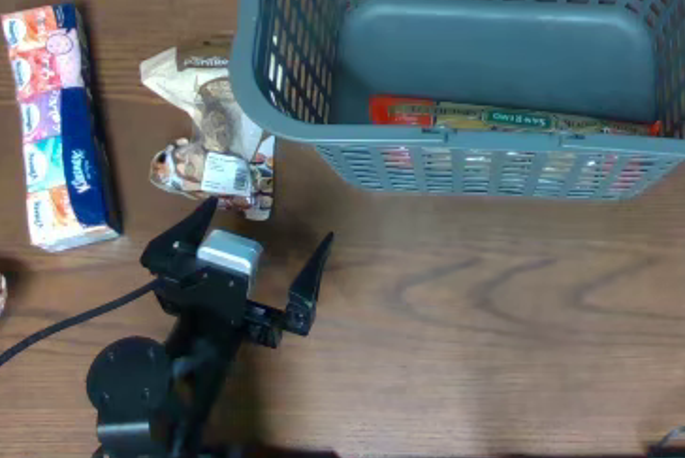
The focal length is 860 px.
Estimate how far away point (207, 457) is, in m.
0.630
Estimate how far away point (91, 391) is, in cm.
57.4
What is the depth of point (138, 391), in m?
0.574
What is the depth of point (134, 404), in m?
0.569
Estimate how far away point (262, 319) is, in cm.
67.8
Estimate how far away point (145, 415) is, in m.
0.566
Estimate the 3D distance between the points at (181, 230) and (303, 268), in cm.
10.5
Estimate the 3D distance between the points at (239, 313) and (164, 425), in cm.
10.9
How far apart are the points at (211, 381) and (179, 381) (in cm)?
6.8
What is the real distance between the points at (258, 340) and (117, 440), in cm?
17.0
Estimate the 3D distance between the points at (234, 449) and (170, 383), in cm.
16.9
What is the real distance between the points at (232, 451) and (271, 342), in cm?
9.7
